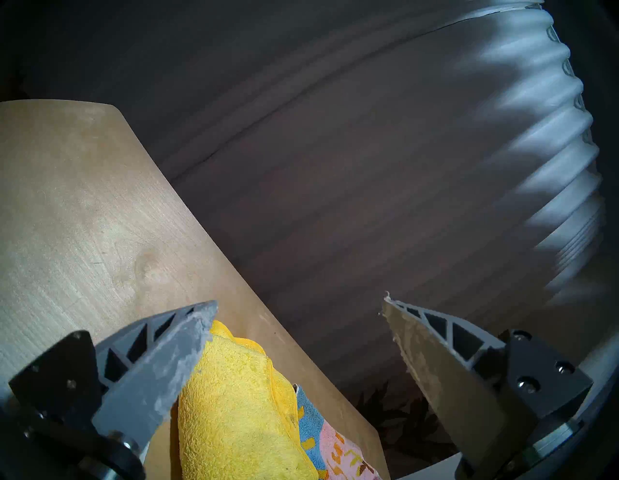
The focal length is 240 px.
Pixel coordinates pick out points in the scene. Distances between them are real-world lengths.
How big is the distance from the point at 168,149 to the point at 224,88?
0.323m

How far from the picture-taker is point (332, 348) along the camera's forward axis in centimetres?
126.3

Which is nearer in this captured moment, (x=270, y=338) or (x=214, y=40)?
(x=270, y=338)

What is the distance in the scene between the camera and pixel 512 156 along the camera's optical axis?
1004 millimetres

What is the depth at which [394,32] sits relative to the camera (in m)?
0.789

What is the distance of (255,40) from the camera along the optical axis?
0.768 meters

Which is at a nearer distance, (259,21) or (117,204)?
(117,204)

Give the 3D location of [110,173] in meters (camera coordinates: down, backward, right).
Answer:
(-0.090, -0.285, -0.267)

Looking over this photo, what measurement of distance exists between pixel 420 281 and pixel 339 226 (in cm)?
52.1

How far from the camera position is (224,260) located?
462 mm

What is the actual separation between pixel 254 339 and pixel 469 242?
1164mm

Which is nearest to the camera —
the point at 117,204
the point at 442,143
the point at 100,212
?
the point at 100,212

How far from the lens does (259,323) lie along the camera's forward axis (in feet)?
1.499

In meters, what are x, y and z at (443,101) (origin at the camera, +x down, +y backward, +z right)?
(-0.582, -0.899, 0.584)

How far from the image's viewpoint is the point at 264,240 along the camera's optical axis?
1048 mm

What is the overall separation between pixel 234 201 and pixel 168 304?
755 mm

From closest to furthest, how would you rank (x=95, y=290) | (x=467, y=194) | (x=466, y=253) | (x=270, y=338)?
(x=95, y=290) < (x=270, y=338) < (x=467, y=194) < (x=466, y=253)

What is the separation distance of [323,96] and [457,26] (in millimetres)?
700

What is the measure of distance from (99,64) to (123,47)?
12.6cm

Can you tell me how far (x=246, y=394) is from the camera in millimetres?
256

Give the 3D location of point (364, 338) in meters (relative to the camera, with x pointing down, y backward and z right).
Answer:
(0.545, -1.253, 0.322)

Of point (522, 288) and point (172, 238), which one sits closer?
point (172, 238)

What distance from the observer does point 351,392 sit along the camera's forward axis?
140.2 centimetres
